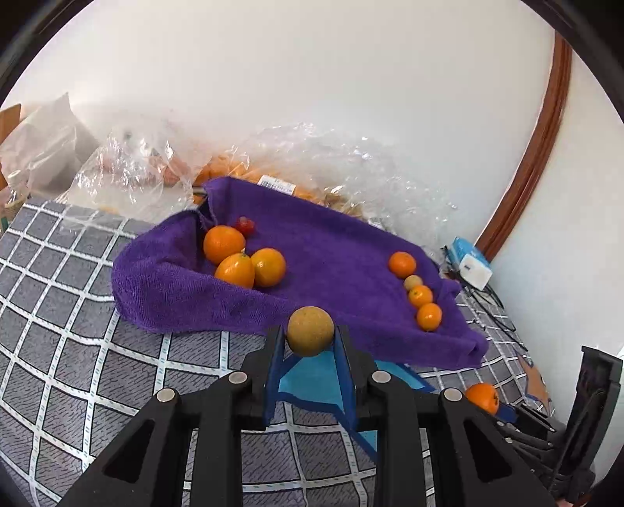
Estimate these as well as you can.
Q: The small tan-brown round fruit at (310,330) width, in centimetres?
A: 2.3 cm or so.
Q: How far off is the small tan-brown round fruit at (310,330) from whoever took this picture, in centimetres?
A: About 11.1 cm.
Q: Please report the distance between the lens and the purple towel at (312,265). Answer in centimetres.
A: 26.5 cm or so.
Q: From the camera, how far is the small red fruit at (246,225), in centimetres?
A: Looks like 24.8 cm.
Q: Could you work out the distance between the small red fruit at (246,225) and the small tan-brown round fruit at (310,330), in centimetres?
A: Straight line: 17.1 cm.
